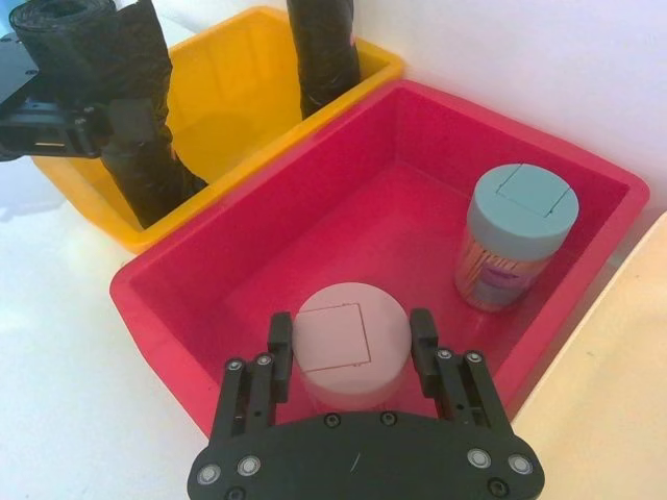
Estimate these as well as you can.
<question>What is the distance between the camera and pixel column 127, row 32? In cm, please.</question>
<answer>18.7 centimeters.</answer>
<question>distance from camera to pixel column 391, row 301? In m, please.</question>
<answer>0.172 meters.</answer>
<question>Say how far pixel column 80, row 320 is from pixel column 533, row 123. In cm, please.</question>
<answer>33.8 centimeters.</answer>
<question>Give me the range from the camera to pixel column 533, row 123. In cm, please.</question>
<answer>27.4 centimeters.</answer>
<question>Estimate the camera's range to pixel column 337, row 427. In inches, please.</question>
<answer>4.3 inches.</answer>
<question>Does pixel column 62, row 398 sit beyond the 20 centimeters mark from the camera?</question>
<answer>Yes.</answer>
